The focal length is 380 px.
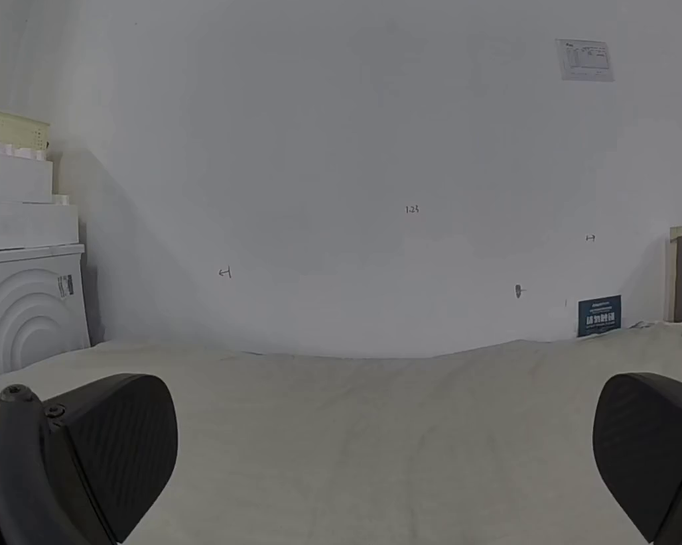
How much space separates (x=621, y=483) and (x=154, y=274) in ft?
4.883

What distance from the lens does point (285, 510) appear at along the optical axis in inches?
19.93

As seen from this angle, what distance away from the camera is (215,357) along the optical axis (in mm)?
1166

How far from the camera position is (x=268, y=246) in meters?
1.247

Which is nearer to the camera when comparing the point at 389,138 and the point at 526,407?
the point at 526,407

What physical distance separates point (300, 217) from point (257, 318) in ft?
1.246

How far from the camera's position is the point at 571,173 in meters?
1.052

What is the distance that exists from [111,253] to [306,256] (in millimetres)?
833

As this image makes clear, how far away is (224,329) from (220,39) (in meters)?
1.063

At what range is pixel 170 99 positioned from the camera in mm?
1240

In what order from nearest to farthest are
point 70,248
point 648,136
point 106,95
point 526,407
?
point 526,407 → point 648,136 → point 70,248 → point 106,95

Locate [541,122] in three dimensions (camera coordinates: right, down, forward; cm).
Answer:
(65.8, -47.5, 104.3)

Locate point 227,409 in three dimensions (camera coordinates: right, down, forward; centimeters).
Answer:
(-26.1, 32.1, 82.2)

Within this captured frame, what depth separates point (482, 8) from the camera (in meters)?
1.007

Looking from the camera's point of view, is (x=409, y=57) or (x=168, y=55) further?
(x=168, y=55)

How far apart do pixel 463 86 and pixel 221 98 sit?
852 mm

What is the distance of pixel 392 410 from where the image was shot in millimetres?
809

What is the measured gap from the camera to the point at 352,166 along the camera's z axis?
1165 millimetres

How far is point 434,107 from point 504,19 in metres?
0.433

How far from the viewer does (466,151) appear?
110.0 cm

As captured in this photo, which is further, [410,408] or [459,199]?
[459,199]

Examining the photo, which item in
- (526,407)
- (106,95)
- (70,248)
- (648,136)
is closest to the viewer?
(526,407)

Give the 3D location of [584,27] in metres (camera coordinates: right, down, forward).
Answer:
(0.877, -0.852, 0.950)
